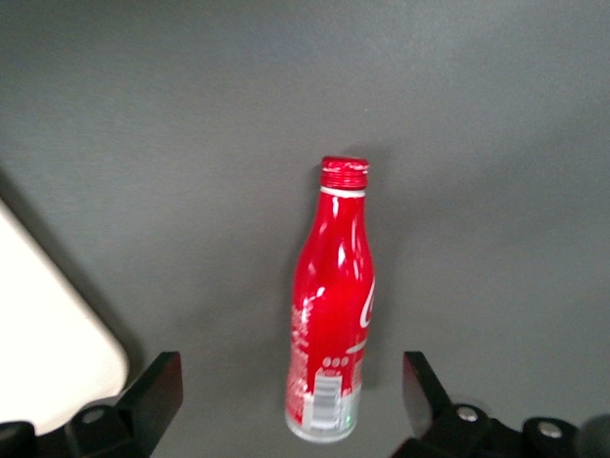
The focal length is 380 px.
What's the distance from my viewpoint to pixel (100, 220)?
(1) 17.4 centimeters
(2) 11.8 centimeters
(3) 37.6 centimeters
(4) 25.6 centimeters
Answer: (4) 25.6 centimeters
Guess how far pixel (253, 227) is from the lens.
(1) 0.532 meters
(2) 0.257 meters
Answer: (2) 0.257 meters
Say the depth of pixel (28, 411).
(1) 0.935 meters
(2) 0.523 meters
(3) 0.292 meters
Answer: (3) 0.292 meters
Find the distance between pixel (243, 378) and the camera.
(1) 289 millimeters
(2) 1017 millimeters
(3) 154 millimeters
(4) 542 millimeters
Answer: (1) 289 millimeters
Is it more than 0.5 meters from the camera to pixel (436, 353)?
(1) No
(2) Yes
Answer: (1) No
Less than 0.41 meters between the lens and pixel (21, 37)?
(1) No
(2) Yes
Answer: (2) Yes
